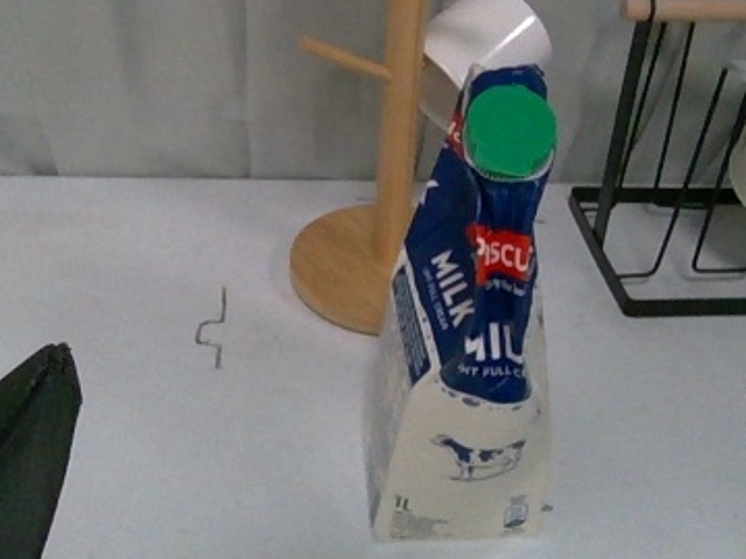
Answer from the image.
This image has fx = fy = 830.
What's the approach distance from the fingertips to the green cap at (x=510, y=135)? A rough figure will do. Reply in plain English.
Along the tool axis, the green cap at (x=510, y=135) sits beyond the tool tip by 15 cm.

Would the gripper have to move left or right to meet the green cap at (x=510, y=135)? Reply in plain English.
In the photo, the green cap at (x=510, y=135) is found to the right of the gripper.

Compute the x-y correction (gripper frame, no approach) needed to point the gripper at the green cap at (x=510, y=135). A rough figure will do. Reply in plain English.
To center the green cap at (x=510, y=135) on the tool axis, the gripper moves 5 cm to the right and 5 cm down.

